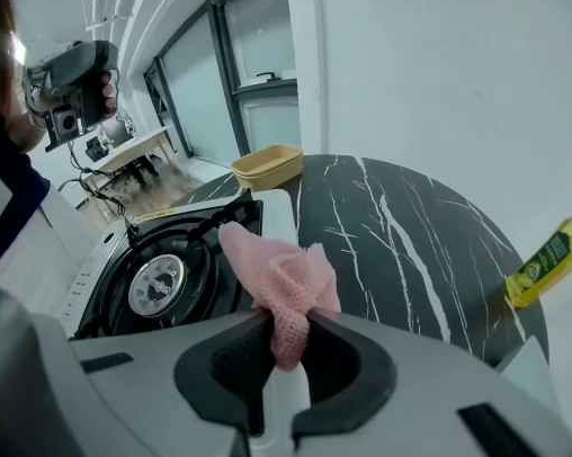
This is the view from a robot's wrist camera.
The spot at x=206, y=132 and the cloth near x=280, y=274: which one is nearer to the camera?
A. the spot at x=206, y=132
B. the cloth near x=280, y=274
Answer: B
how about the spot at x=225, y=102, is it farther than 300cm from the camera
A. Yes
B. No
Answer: B
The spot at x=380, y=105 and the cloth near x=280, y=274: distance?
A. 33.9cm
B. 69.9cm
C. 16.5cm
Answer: B
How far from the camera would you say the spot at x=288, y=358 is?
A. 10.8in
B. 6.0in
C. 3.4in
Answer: C
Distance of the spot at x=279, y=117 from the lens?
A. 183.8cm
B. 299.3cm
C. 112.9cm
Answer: C
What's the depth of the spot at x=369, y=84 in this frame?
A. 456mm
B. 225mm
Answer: A
